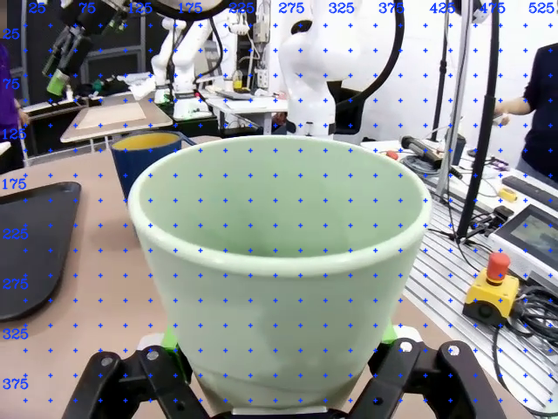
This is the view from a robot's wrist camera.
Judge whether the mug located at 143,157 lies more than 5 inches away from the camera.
yes
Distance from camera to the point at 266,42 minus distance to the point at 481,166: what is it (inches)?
150.6
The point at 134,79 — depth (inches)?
133.9
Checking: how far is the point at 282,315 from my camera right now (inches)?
2.5
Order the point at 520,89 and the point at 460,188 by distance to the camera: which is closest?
point at 460,188
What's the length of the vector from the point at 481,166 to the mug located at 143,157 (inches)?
20.7
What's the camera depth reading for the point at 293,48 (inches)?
24.4
